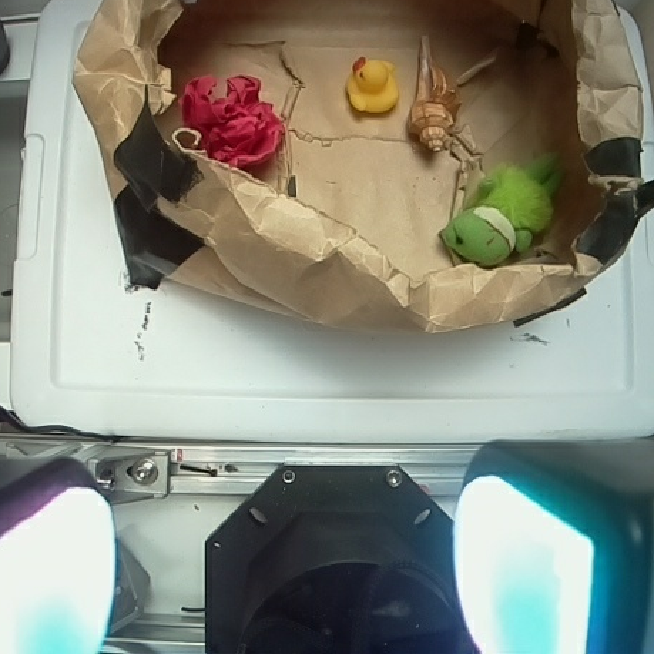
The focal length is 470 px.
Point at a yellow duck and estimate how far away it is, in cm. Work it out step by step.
Location: (372, 91)
Endpoints: (372, 60), (372, 111)
Size in pixels = 111 - 60 = 51 px
Actual size ~ 3.0 cm
Depth = focal length * actual size / size in pixels = 470 * 3.0 / 51 = 27.6 cm
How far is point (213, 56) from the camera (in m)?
0.302
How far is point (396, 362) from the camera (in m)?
0.286
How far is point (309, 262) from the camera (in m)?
0.183
